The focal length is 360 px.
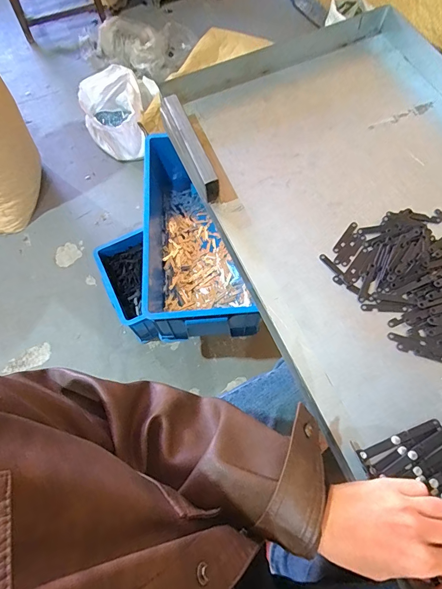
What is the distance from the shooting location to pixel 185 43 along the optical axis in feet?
6.643

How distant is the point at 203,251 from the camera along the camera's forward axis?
1.139 m

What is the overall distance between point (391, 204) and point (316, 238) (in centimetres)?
11.0

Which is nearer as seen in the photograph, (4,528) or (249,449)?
(4,528)

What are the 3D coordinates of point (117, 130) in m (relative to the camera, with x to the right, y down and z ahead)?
(-0.442, -0.702, 1.529)

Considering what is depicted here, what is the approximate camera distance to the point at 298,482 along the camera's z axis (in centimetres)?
27.7

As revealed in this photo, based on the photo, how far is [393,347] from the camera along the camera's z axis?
0.391m

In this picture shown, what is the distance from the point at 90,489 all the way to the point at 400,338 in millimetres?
341

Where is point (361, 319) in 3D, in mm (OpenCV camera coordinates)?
(160, 29, 406)

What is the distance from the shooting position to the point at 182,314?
839 mm

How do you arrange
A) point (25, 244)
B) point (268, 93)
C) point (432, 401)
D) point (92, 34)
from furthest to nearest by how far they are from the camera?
point (92, 34) > point (25, 244) > point (268, 93) > point (432, 401)

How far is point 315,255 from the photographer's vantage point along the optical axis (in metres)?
0.442

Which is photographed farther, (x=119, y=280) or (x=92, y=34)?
(x=92, y=34)

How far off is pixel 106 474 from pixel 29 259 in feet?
4.613

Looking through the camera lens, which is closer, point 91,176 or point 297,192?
point 297,192

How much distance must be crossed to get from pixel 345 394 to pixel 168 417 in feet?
0.604

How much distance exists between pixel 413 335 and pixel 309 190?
226 millimetres

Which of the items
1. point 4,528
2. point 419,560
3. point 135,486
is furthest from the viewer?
point 419,560

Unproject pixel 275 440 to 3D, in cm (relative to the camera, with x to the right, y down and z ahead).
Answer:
(4.9, 13.0, 31.8)

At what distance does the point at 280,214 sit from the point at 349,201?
9.3cm

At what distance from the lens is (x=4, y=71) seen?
74.85 inches

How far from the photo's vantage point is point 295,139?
52.3 centimetres

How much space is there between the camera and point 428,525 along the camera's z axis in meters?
0.276
